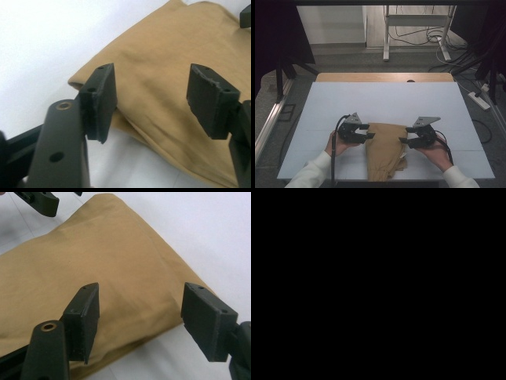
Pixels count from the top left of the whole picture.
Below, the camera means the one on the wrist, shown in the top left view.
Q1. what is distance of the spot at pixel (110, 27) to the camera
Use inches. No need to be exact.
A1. Roughly 9 in from the viewpoint.

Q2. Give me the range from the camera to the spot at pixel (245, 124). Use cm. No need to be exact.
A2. Close to 7 cm.

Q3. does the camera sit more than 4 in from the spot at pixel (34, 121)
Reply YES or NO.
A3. YES

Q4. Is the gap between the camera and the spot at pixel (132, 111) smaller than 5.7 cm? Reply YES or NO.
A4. NO

